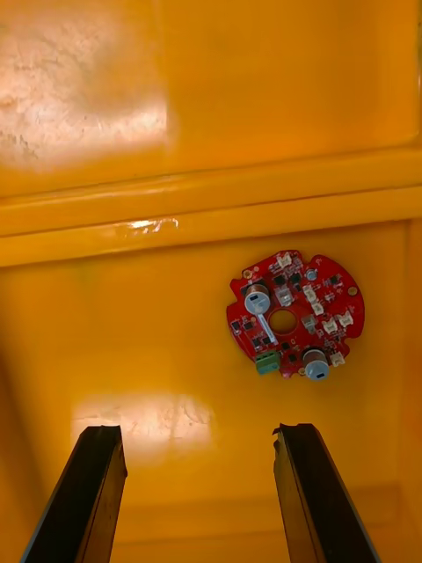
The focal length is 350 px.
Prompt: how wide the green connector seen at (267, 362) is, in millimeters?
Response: About 18 mm.

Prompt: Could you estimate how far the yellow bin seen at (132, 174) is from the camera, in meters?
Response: 0.22 m from the camera.

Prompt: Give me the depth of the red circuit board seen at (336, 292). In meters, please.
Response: It's about 0.23 m away.

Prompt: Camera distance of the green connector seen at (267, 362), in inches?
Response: 9 in.

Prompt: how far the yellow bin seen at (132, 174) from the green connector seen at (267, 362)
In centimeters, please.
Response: 16 cm or so.

